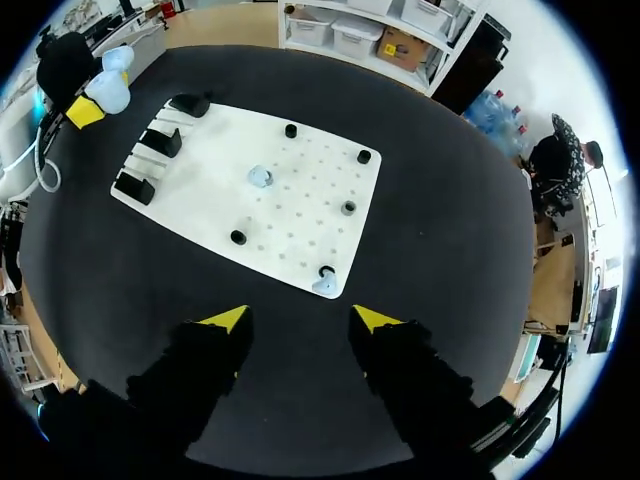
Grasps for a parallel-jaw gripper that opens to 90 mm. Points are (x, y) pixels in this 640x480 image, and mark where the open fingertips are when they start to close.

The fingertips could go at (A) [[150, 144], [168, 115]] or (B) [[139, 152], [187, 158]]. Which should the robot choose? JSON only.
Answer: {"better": "B", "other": "finger_hits_object"}

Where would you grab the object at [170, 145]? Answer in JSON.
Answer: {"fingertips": [[169, 129], [169, 163]]}

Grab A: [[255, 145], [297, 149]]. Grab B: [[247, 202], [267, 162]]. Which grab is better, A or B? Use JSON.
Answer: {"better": "B", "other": "misses"}

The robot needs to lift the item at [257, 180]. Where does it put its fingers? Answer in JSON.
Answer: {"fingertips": [[243, 179], [280, 188]]}

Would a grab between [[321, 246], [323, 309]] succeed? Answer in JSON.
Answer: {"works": true}

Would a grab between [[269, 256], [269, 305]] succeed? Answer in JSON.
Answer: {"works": false, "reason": "misses"}

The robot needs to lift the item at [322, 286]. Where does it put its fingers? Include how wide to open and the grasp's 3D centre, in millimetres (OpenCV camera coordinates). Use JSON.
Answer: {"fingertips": [[320, 302], [323, 253]], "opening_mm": 42, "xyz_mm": [12, 37, 174]}

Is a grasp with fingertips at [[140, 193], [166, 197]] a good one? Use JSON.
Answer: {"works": true}

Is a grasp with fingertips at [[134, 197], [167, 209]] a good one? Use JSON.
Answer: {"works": true}

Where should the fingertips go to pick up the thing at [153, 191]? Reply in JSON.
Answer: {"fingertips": [[140, 224], [166, 172]]}

